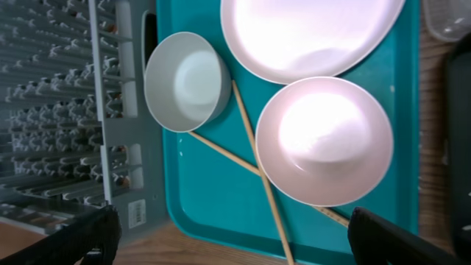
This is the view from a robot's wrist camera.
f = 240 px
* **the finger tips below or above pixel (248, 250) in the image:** Above.
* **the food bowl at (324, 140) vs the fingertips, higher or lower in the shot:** Higher.
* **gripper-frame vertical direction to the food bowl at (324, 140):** Down.
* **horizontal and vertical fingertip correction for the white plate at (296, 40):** Right: 6.9 centimeters, up: 5.4 centimeters.
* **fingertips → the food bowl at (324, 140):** 19.1 centimeters.
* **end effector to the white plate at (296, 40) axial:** 21.1 centimeters.
